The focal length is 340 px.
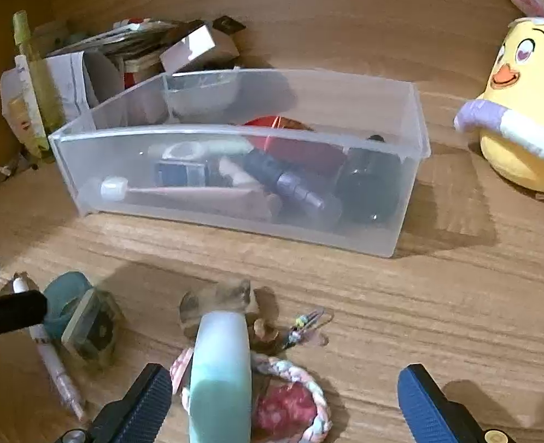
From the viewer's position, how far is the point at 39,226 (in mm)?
260

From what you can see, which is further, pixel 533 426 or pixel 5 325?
pixel 5 325

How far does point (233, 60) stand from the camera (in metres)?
0.411

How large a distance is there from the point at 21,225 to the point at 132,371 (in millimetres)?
229

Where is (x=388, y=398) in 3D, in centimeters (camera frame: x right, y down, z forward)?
(5.1, 7.5, 12.6)

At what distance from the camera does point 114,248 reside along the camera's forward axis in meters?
0.223

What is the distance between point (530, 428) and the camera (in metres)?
0.100

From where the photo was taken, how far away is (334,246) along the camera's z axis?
0.682ft

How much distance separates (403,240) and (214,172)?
12.7 cm

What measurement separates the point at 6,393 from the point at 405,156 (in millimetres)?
250

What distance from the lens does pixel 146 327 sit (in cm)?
16.6

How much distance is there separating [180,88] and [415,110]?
244 millimetres

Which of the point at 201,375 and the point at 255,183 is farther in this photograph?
the point at 255,183

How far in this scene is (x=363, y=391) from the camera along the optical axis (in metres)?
0.130

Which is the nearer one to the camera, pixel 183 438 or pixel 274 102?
pixel 183 438

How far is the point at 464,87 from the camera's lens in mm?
341

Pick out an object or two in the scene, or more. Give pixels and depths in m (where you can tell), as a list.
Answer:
- braided pink band [305,427]
- mint tube [221,389]: 0.117 m
- small clip [307,324]: 0.162 m
- teal tape roll [66,295]: 0.161 m
- white pen [57,373]: 0.133 m
- clear plastic bin [398,212]

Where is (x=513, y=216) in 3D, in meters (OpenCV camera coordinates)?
(0.200, -0.014, 0.231)
